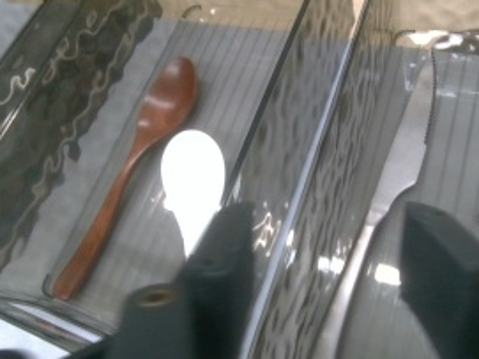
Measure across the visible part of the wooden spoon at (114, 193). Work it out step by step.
Actual size ~ 18.0 cm
Edges: (54, 294), (192, 63)
Size in pixels = sqrt((192 - 54)**2 + (294 - 63)**2) = 269 px
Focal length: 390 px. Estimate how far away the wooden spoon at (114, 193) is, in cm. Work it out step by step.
Distance = focal length * actual size / size in pixels = 390 * 18.0 / 269 = 26.1 cm
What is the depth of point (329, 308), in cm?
20.7
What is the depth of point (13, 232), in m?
0.253
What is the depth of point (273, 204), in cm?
20.9
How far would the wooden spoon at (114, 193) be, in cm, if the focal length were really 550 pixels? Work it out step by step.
Distance = focal length * actual size / size in pixels = 550 * 18.0 / 269 = 36.8 cm
